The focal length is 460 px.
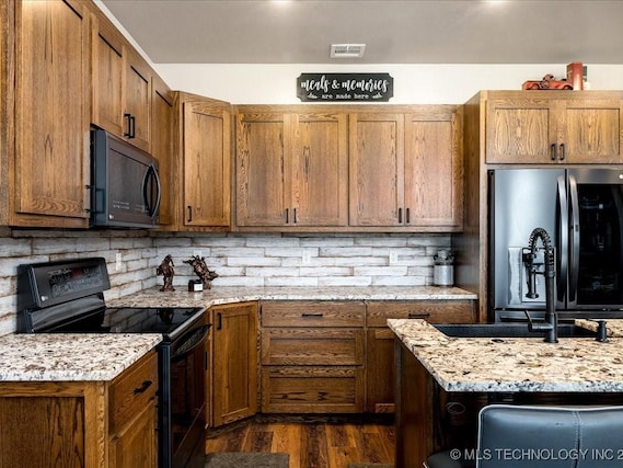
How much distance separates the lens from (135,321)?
84.6 inches

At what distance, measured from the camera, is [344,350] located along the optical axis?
313 cm

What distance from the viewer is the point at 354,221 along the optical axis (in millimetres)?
3376

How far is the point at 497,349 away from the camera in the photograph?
5.01 feet

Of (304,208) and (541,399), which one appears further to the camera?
(304,208)

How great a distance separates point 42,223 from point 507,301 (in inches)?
105

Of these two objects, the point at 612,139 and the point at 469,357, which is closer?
the point at 469,357

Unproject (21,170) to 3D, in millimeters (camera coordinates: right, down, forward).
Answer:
(-893, -195, 1399)

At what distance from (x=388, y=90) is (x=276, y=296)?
71.4 inches

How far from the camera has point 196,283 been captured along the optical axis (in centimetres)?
337

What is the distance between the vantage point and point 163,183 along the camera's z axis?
2.95 metres

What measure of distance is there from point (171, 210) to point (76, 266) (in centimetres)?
87

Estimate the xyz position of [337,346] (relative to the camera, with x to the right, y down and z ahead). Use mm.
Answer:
(177, 763, 3128)

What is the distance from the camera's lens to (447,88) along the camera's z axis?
12.0ft

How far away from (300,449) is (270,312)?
2.84 ft

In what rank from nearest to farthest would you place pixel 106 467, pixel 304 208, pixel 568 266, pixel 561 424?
pixel 561 424 < pixel 106 467 < pixel 568 266 < pixel 304 208

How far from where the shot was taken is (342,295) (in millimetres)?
3162

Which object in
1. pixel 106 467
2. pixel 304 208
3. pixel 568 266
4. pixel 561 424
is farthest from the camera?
pixel 304 208

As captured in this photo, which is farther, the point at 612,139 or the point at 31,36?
the point at 612,139

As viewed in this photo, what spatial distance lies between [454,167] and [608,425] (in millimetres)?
2573

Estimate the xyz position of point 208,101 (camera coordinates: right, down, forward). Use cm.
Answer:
(-73, -93, 324)

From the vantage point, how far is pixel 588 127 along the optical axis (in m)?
3.13

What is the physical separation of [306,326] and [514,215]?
1.53m
